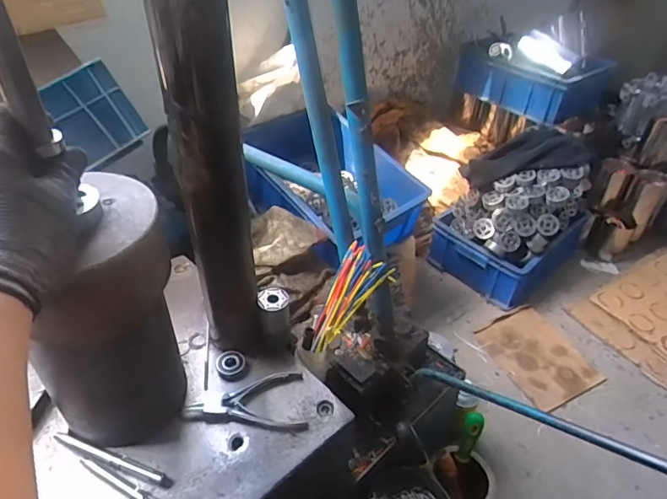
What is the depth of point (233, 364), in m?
0.58
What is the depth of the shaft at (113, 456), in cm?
49.5
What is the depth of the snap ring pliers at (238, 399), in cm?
54.6
